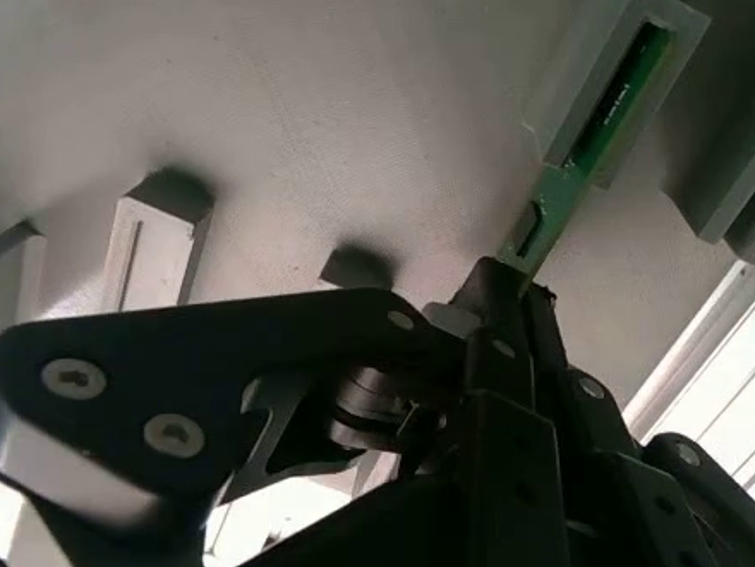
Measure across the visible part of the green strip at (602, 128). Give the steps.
Real size ≈ 5.9 cm
Opposite edges: (509, 263), (669, 33)
Apparent size = √((669 − 509)² + (263 − 33)²) = 280 px
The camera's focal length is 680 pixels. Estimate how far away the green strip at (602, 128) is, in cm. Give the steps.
Distance = focal length × real size / apparent size = 680 × 5.9 / 280 = 14.3 cm
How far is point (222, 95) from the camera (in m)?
0.149
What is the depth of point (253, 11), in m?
0.140
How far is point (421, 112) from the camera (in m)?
0.149
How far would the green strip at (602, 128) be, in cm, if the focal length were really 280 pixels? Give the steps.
Distance = focal length × real size / apparent size = 280 × 5.9 / 280 = 5.9 cm
